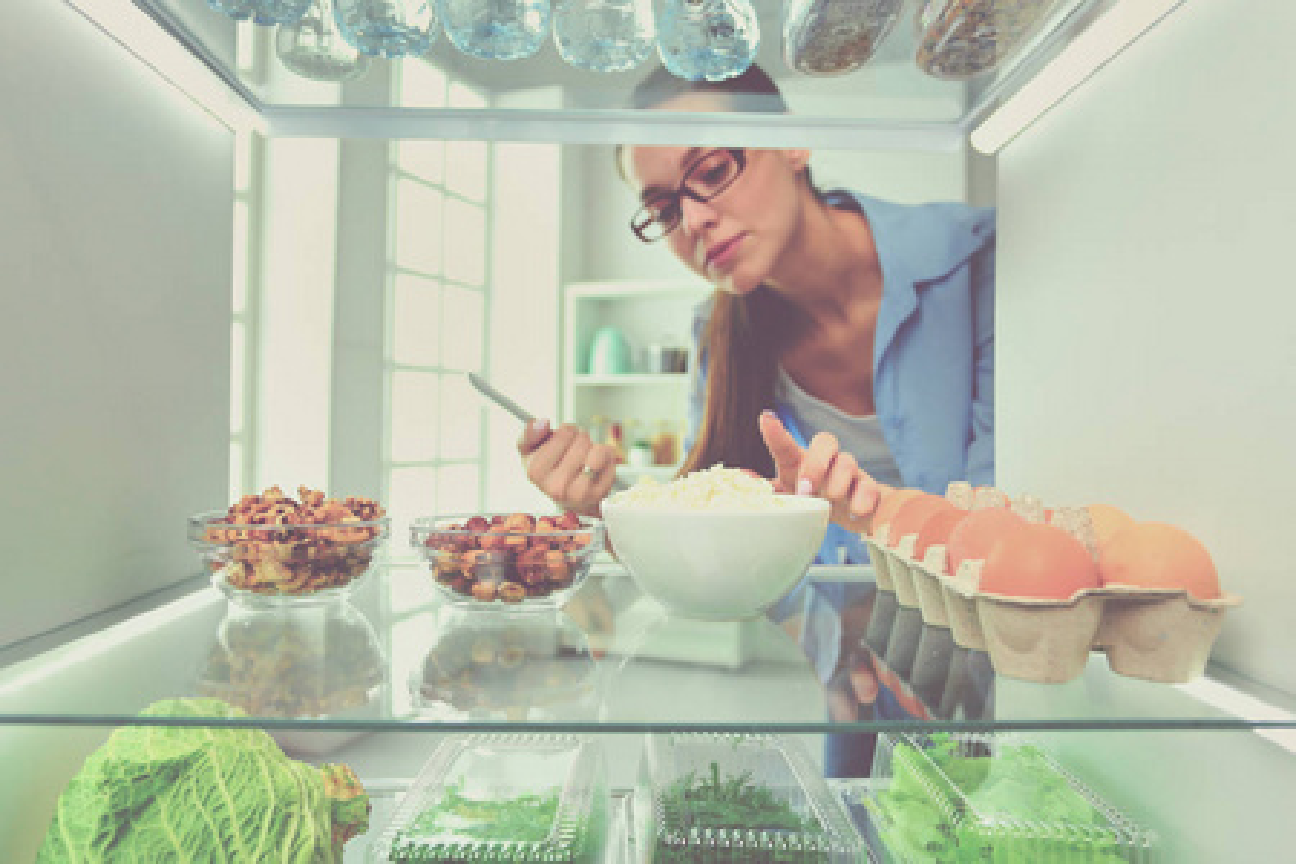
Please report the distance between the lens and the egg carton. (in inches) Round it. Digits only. 19
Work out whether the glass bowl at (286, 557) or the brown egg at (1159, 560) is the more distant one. glass bowl
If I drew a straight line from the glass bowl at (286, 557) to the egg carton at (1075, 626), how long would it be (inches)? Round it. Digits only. 15
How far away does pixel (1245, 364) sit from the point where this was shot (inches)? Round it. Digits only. 20
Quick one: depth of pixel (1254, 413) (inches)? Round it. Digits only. 20
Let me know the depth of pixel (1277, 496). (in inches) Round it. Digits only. 19
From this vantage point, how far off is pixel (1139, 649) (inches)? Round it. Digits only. 19
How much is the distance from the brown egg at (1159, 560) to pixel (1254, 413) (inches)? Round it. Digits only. 3
